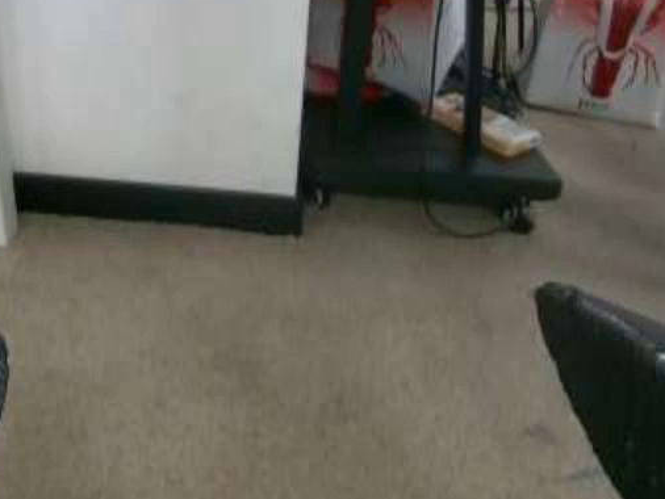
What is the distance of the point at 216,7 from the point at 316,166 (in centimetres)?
25.8

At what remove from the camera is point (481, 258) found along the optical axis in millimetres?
1033

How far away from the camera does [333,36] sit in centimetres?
118.4

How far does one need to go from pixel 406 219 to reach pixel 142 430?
573mm

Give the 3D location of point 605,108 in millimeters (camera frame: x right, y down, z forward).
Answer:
(614, -240, 1598)

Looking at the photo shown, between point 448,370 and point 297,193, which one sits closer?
point 448,370

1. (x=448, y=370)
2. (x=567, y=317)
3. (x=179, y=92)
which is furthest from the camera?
(x=179, y=92)

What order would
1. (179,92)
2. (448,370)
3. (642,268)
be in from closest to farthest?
(448,370) → (179,92) → (642,268)

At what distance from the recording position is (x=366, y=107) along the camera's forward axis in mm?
1212

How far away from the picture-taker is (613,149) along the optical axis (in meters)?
1.481

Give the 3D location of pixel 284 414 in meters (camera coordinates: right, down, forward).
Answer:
(-0.053, 0.137, 0.697)

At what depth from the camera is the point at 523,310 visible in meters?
0.934

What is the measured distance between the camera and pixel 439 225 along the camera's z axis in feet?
3.567

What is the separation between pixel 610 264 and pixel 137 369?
0.754 meters

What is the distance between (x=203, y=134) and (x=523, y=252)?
517mm

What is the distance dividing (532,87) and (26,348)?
128.8 cm

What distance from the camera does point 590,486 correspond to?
699 mm

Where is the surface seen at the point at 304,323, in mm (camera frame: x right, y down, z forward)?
(-38, 73, 830)

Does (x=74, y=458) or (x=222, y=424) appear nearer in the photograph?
(x=74, y=458)

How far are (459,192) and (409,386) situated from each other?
370 mm

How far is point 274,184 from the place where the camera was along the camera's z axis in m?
0.969

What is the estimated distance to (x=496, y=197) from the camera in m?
1.076

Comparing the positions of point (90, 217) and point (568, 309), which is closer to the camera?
point (568, 309)
